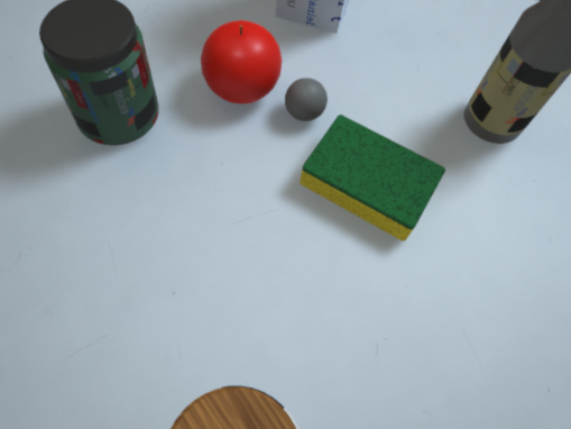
Between the ball at pixel 305,99 and the bottle at pixel 539,55, the nearer to the camera turns out to be the bottle.
Between the sponge at pixel 371,176 and the jar at pixel 101,67, the nearer to the camera turns out to be the jar.
Between the surface at 64,66 and the surface at 163,228, the nearer to the camera turns out to be the surface at 64,66.
The surface at 366,195 sits 17.8in from the camera.
The ball at pixel 305,99 and the jar at pixel 101,67 sit about 7.4in from each other.
A straight line from the bottle at pixel 539,55 to the sponge at pixel 371,176 would be 6.6in long.
